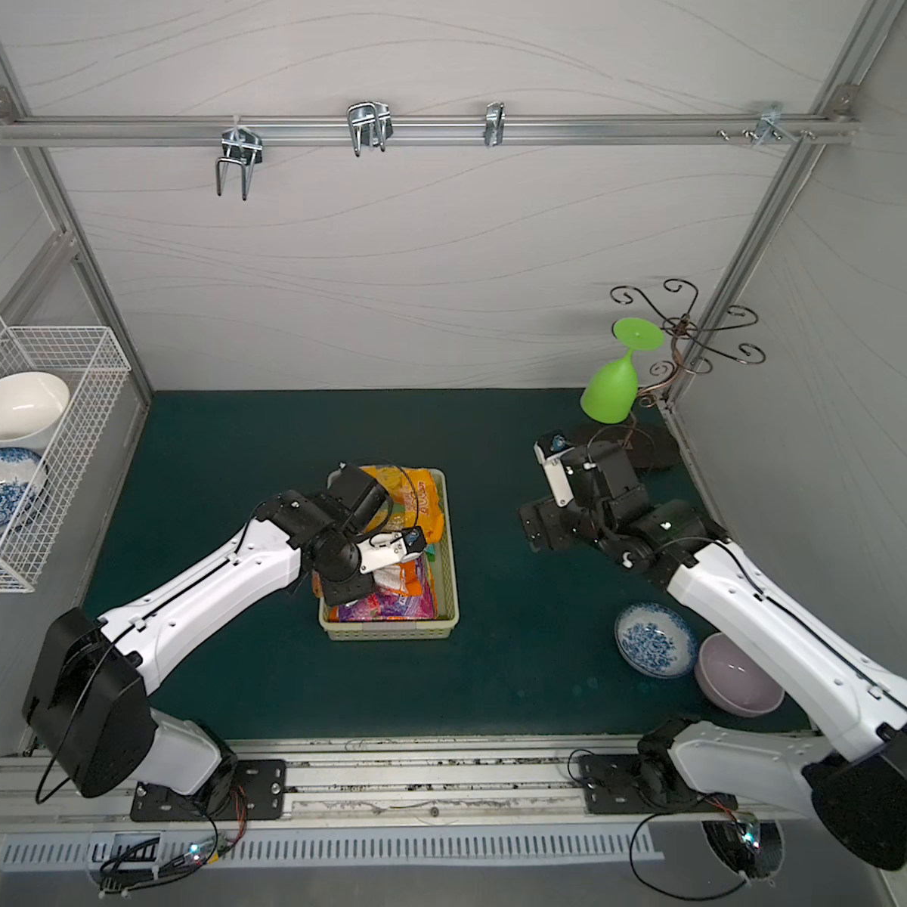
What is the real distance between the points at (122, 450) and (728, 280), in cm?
126.4
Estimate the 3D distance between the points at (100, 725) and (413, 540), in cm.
40.8
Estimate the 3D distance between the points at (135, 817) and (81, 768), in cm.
40.2
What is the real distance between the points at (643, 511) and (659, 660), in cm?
40.2
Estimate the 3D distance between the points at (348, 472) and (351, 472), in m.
0.003
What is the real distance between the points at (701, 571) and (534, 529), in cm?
24.3
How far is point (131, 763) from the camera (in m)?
0.447
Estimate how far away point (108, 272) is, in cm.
102.9
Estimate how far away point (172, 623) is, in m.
0.458
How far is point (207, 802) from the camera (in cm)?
65.4
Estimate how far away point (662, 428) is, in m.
1.206
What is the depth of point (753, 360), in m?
0.833
